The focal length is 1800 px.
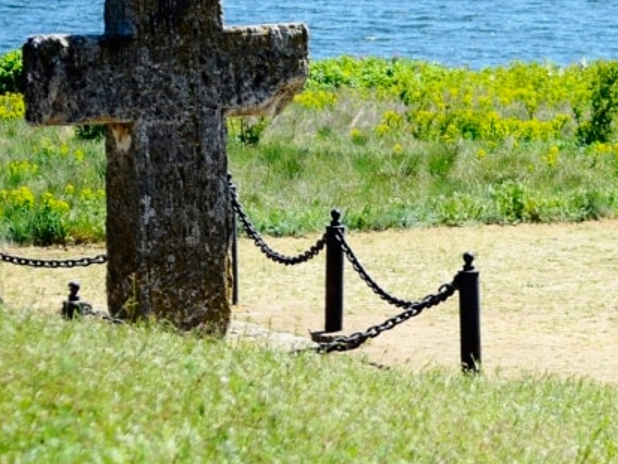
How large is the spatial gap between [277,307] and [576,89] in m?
12.3

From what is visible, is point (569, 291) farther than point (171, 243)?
Yes

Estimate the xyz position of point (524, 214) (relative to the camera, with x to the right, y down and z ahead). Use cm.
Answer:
(207, -17, 1727)

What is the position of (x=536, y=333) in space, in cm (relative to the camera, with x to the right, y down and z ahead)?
(157, 70, 1243)

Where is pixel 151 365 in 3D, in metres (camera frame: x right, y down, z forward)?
(-0.69, 0.59, 7.97)

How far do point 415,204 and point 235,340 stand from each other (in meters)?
7.10

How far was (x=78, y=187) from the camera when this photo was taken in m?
17.5

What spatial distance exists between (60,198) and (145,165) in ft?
21.5

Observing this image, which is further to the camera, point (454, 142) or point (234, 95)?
point (454, 142)

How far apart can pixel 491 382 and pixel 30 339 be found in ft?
9.75

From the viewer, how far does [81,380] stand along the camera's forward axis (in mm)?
7359

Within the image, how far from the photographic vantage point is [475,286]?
427 inches

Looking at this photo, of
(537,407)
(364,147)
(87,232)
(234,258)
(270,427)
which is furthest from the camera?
(364,147)

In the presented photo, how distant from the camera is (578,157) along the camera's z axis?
767 inches

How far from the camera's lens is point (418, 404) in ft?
28.1

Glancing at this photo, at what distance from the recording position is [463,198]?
17.7 meters

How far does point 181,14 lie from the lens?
33.9 feet

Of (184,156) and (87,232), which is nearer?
(184,156)

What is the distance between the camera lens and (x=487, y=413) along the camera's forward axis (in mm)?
8650

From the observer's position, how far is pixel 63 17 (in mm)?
50449

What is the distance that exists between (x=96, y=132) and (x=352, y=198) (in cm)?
444

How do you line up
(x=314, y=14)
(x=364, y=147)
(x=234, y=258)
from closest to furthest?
(x=234, y=258)
(x=364, y=147)
(x=314, y=14)

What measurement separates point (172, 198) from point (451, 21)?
135 feet
